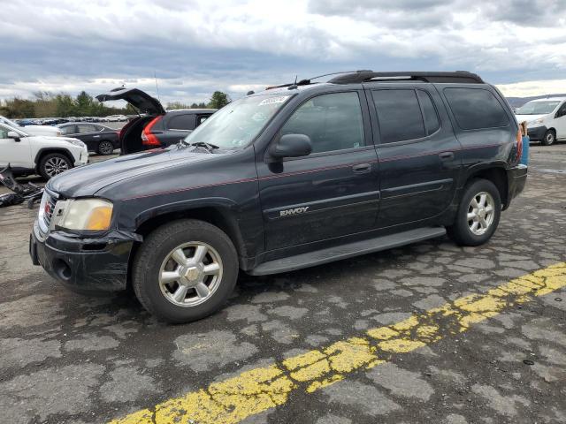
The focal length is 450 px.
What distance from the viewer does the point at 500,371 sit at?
252 cm

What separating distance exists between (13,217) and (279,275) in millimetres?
5169

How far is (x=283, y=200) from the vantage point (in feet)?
11.3

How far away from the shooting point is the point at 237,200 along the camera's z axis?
10.7 feet

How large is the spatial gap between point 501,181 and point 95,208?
4.13 m

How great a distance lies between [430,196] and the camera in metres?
4.29

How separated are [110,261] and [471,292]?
107 inches

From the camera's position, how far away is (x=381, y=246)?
396 centimetres

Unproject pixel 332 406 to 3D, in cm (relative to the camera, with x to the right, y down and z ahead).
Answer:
(25, 97, 225)

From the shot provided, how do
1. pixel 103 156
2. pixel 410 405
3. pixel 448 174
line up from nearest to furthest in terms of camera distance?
pixel 410 405 < pixel 448 174 < pixel 103 156

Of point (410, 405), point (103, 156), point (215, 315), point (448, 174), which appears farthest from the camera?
point (103, 156)

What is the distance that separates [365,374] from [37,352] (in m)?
2.03

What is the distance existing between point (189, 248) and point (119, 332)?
2.42ft

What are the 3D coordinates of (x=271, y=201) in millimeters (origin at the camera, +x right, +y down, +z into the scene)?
(-90, -76, 3396)

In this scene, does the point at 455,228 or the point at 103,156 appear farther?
the point at 103,156

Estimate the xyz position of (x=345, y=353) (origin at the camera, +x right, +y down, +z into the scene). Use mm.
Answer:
(378, 860, 2734)

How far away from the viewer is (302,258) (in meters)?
3.62

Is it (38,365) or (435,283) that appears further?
(435,283)

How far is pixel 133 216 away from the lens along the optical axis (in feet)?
9.62

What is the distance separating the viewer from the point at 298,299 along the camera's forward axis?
3.57 m

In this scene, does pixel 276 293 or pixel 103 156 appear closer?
pixel 276 293

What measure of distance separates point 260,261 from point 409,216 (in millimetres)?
1583

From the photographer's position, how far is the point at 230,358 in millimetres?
2723
